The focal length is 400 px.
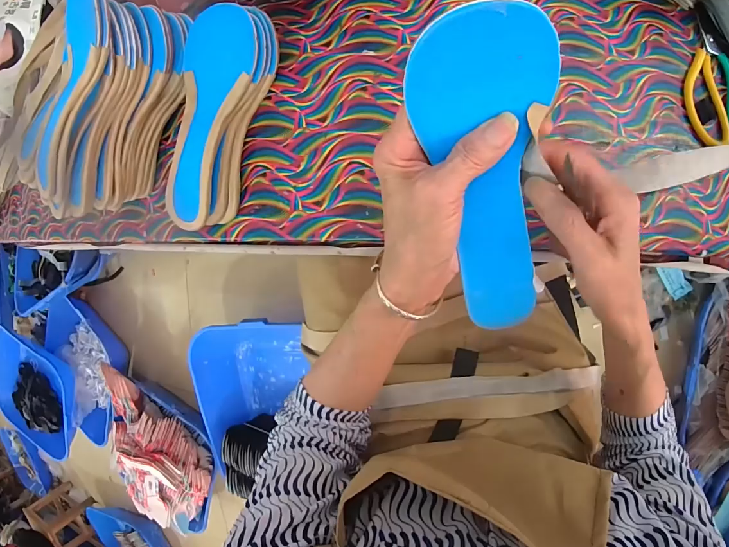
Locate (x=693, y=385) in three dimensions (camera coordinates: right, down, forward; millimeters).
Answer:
(817, 286, 699)

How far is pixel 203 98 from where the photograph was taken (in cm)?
33.7

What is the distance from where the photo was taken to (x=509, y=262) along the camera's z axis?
24.4cm

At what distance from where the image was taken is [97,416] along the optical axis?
1.343 metres

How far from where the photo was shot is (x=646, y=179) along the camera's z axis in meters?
0.254

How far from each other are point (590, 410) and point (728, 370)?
2.111 feet

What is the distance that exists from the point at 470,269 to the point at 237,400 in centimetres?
109.5

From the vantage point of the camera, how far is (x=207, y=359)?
108.8 centimetres

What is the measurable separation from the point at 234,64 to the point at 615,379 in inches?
17.40

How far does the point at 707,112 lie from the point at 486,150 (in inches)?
11.02

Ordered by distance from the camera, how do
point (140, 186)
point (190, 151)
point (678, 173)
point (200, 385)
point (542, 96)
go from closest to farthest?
point (542, 96)
point (678, 173)
point (190, 151)
point (140, 186)
point (200, 385)

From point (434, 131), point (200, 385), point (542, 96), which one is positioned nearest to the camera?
point (542, 96)

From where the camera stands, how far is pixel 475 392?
0.398 m

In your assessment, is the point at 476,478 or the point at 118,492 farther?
the point at 118,492

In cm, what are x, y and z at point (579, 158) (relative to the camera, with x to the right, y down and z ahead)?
(12.4, -6.6, 19.7)

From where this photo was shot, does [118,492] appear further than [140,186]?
Yes

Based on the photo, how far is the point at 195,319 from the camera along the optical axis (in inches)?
48.64

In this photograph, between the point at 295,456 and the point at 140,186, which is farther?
the point at 140,186

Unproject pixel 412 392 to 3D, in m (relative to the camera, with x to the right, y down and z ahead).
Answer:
(0.052, 0.132, 0.422)

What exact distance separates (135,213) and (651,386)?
22.56 inches

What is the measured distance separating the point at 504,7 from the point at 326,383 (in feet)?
0.973

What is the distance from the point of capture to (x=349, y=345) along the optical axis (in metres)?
0.299

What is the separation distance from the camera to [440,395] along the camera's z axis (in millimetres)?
408
